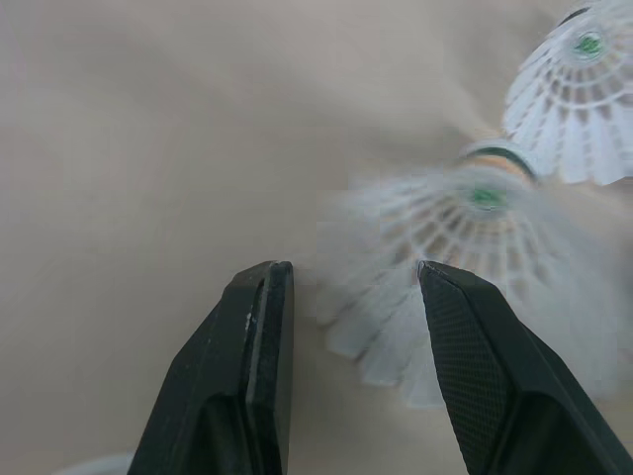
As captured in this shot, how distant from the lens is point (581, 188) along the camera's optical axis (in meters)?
0.144

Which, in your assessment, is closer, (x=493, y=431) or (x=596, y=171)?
(x=493, y=431)

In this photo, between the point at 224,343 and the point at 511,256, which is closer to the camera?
the point at 224,343

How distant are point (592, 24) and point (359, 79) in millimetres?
98

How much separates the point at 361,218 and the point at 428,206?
2.1 cm

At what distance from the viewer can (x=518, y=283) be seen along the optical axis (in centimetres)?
12.2

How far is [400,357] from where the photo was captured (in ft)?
0.326

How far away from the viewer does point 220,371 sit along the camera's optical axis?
0.198 feet

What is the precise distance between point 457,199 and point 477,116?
49 millimetres

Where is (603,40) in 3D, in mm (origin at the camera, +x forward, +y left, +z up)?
(146, -109, 76)

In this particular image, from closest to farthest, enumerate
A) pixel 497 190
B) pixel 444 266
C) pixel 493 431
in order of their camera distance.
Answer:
pixel 493 431 → pixel 444 266 → pixel 497 190

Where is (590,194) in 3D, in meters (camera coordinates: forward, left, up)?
(0.143, -0.102, 0.017)

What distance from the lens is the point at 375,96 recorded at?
0.427ft

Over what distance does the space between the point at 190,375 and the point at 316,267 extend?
0.158ft

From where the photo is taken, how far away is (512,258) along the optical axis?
12.1 cm

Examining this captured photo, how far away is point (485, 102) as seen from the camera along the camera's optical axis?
148 millimetres

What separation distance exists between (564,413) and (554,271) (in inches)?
3.13

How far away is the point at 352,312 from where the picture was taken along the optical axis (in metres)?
0.099

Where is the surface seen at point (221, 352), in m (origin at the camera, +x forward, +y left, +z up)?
(0.063, 0.016, -0.018)

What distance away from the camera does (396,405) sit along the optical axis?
0.097 m

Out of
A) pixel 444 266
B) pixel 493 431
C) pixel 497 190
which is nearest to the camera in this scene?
pixel 493 431

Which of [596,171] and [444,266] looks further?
[596,171]

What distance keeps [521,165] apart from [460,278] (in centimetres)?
7.6
